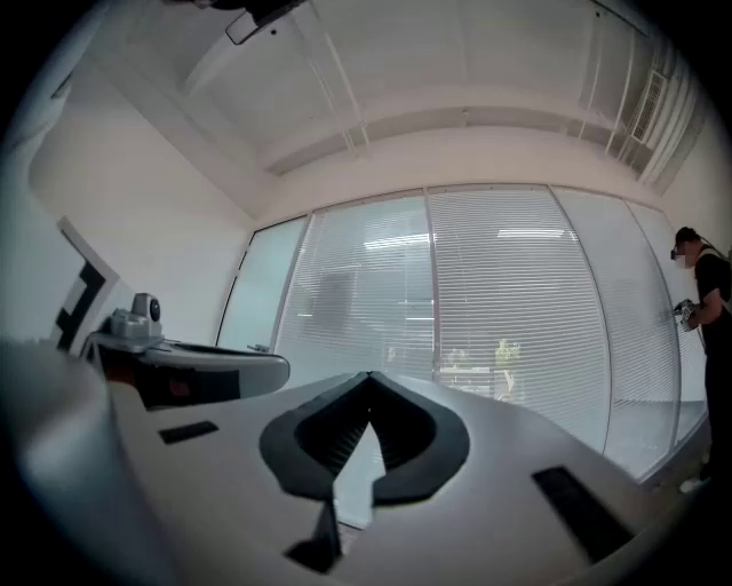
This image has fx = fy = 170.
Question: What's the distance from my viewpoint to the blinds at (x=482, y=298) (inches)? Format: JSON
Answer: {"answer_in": 34.6}

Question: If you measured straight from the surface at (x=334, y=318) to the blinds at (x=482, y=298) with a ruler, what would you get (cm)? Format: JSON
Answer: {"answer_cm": 92.6}

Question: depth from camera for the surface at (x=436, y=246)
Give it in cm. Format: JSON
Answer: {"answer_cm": 108.9}

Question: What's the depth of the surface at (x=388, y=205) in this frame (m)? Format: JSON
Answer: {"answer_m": 1.380}

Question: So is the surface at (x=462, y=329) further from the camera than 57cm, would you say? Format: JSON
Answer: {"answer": true}

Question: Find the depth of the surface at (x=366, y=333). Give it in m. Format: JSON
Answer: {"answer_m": 1.034}

